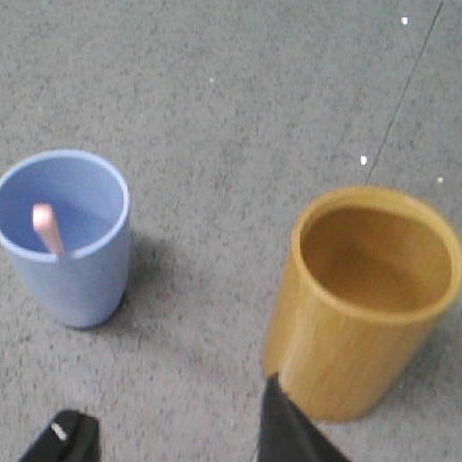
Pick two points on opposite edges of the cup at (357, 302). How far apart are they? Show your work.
Real size ≈ 8.0 cm
Endpoints: (290, 250), (417, 348)
Apparent size = √((417 − 290)² + (348 − 250)²) = 160 px
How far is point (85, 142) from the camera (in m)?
0.537
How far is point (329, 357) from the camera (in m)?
0.334
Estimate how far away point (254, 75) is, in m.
0.578
